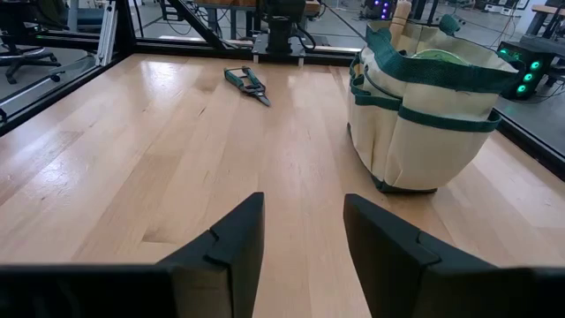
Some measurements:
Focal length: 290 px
How far are the fingers' ends from the bag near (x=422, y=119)?
(A) 33.1 cm
(B) 18.5 cm
(C) 59.3 cm
B

